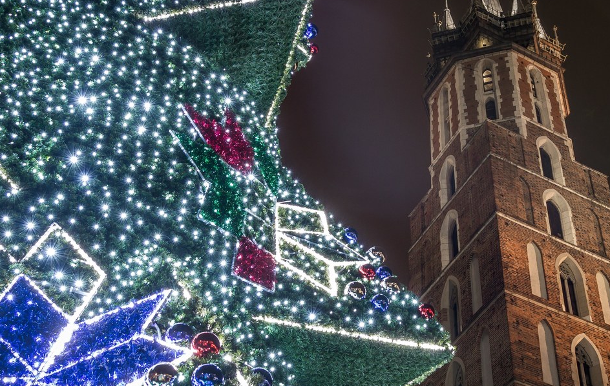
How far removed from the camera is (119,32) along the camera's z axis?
17.0 feet

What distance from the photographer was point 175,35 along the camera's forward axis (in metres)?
5.66

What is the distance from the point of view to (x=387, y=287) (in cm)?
505

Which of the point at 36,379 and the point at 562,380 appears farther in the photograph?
the point at 562,380

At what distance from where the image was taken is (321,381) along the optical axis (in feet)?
16.8

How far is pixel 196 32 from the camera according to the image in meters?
5.85

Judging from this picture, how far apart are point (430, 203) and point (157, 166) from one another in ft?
68.0

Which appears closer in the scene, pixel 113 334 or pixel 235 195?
pixel 113 334

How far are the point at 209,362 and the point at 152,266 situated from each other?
0.71 metres

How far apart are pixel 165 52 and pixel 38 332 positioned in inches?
94.0

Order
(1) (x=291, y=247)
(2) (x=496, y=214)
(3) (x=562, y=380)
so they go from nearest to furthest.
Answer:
1. (1) (x=291, y=247)
2. (3) (x=562, y=380)
3. (2) (x=496, y=214)

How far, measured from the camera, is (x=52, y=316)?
12.3 ft

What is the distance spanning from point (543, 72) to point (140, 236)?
2562cm

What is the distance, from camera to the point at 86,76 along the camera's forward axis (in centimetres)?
474

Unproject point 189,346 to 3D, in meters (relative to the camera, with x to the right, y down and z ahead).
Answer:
(-0.57, 0.78, 3.74)

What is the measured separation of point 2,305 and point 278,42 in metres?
3.36

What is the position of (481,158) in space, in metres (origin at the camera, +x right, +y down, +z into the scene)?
(5.51, -1.10, 22.05)

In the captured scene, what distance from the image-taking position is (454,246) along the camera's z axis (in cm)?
2223

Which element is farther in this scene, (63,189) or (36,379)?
(63,189)

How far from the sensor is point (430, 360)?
491cm

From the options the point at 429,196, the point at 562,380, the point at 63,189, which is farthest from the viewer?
the point at 429,196

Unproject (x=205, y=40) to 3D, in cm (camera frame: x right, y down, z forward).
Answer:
(-78, -121, 594)

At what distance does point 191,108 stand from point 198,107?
0.51ft
